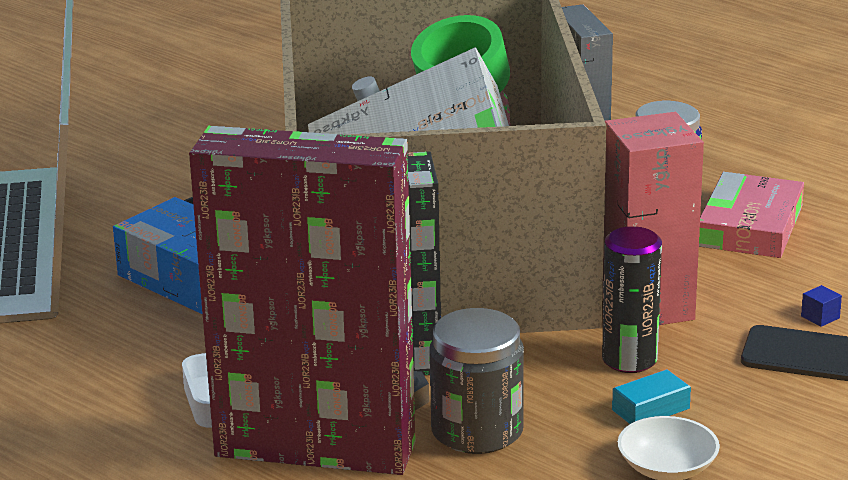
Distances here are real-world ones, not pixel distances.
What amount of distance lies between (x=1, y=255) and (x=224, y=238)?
1.687ft

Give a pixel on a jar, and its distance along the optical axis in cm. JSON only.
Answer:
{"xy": [477, 380], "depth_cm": 175.8}

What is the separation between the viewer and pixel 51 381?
1926mm

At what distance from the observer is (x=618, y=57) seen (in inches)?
102.32

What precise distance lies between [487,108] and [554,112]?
7.79 inches

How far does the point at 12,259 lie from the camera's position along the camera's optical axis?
6.949ft

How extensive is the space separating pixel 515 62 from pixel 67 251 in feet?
1.779

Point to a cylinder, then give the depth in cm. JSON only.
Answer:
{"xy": [365, 87], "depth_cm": 214.3}

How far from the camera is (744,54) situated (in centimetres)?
259.9

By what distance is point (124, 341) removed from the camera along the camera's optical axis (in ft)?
6.526

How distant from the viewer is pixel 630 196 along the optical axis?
191.8cm

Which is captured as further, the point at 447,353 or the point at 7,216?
the point at 7,216

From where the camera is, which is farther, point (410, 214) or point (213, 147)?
point (410, 214)

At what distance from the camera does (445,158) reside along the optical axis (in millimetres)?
1892

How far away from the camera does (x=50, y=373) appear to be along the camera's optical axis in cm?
193.9

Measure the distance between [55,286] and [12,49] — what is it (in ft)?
2.426

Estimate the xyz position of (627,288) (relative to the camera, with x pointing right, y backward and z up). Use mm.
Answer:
(189, -1870, -45)

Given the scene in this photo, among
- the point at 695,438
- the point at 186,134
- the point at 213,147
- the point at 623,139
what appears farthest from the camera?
the point at 186,134

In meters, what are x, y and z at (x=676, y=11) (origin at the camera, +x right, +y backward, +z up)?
(0.343, -2.737, 0.310)
